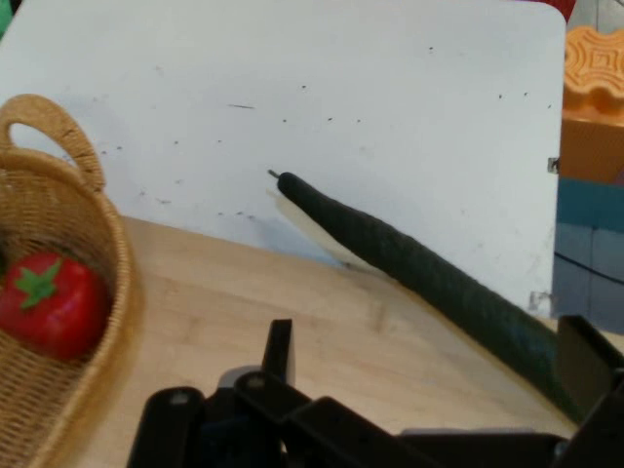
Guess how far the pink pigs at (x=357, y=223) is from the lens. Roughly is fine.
I'd need a view that shows the pink pigs, and this one doesn't.
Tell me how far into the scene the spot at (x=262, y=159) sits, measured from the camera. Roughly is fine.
22 inches
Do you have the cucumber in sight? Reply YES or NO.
YES
